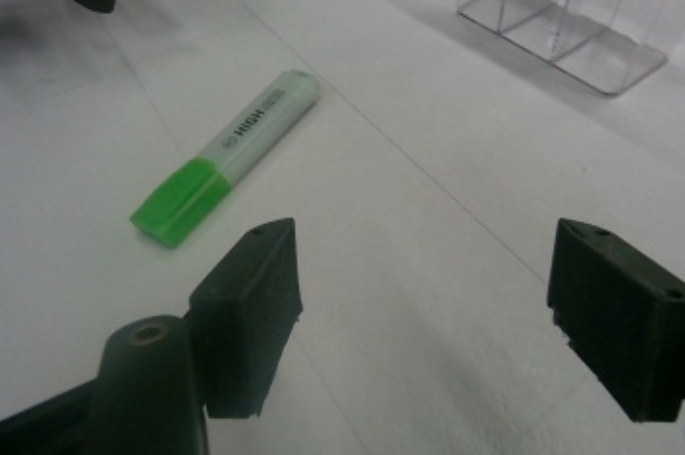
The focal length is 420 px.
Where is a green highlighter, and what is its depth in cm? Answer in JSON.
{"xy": [195, 187], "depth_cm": 18.9}
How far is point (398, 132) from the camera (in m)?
0.22
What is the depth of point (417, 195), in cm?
19.8
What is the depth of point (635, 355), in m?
0.07
